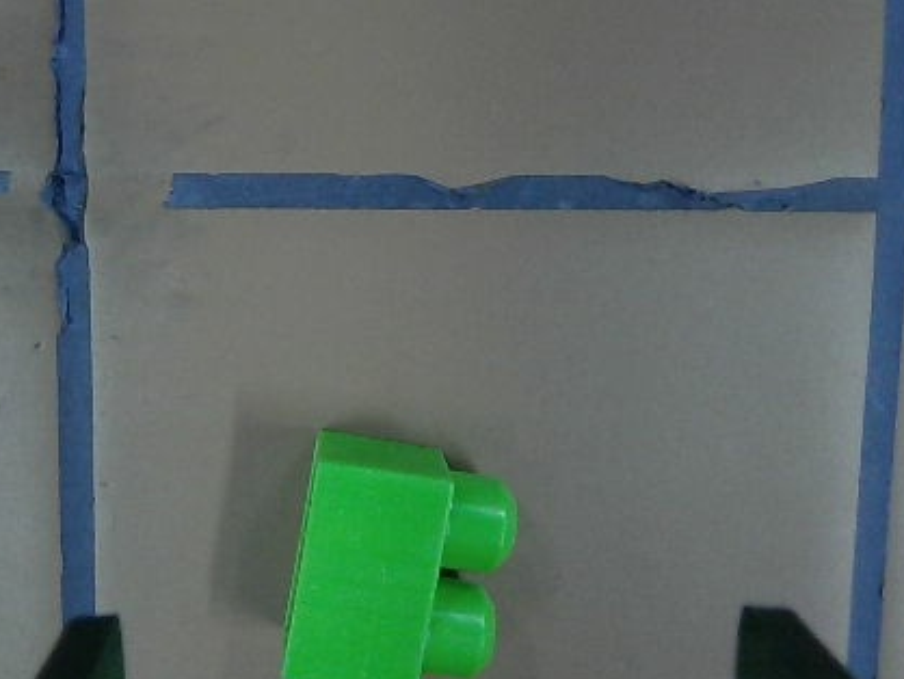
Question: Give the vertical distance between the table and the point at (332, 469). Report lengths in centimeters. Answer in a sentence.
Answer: It's 3.2 cm up.

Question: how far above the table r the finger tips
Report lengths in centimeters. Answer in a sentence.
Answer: I'd estimate 13.8 cm.

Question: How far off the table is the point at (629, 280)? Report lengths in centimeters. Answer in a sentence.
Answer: Its height is 0.0 cm.

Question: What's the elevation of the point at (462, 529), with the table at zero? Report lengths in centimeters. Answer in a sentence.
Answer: It's 2.7 cm up.

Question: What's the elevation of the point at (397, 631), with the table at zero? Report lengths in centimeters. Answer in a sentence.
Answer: It's 3.3 cm up.

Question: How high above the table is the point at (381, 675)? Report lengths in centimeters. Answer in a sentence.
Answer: It's 3.3 cm up.

